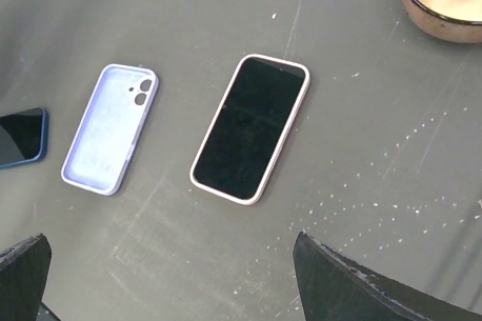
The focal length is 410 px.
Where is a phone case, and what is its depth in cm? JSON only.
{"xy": [115, 115], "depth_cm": 48.1}
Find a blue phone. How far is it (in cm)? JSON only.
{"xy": [7, 141], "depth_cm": 52.1}
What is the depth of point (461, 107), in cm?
36.1
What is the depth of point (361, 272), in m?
0.108
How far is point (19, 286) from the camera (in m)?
0.120
